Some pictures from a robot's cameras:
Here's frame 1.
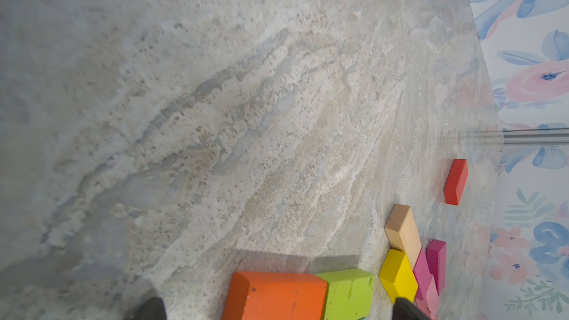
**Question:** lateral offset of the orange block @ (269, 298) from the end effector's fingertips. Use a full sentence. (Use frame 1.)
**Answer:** The horizontal offset in the image from the tool tip to the orange block @ (269, 298) is 0.005 meters left.

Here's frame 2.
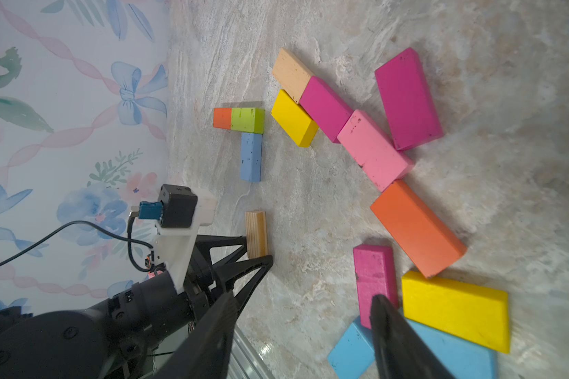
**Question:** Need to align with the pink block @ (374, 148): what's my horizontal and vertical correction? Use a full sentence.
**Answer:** Lining up the fingers on the pink block @ (374, 148) means moving them 0.052 meters right and 0.025 meters up.

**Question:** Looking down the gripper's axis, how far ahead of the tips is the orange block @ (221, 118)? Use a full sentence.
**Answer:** Along the gripper's pointing direction, the orange block @ (221, 118) lies ahead of the fingertips by 0.291 meters.

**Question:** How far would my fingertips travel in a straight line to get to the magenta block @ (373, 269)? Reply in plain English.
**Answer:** Straight-line range from the fingertips to the magenta block @ (373, 269): 0.105 meters.

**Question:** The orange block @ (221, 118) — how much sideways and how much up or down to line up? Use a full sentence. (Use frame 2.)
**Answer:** The planar move that aligns the end effector with the orange block @ (221, 118) is 0.134 meters left and 0.003 meters up.

